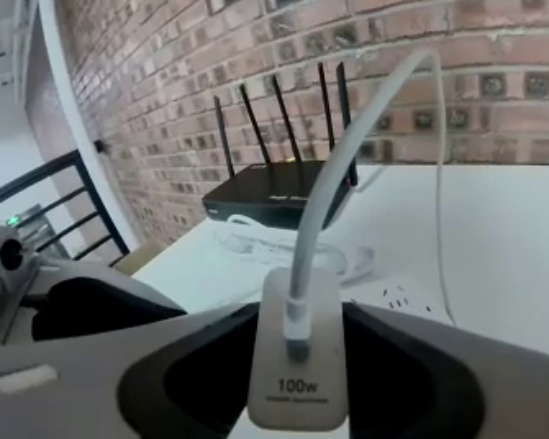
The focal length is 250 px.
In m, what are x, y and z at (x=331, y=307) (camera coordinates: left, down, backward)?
(-0.022, 0.034, -0.093)

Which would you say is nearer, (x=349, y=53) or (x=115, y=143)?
(x=349, y=53)

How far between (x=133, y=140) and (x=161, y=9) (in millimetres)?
663

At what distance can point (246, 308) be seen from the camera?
0.097 m

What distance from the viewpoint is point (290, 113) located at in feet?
1.776

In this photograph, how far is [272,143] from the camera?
0.622m

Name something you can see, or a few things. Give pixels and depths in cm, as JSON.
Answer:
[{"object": "white charger block", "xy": [297, 384], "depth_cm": 7.5}]

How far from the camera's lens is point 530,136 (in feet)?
0.908

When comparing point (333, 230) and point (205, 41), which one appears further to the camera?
point (205, 41)

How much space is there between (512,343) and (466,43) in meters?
0.424

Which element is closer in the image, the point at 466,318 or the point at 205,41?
the point at 466,318

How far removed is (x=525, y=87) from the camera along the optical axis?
24.3cm

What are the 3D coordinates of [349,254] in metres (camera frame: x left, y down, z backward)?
(-0.081, 0.040, -0.263)

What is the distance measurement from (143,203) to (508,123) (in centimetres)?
166.3

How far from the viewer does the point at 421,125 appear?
1.273 feet

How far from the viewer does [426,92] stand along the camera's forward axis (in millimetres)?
350

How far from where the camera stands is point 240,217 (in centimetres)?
33.9

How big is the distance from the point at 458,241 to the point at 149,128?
1.095 meters
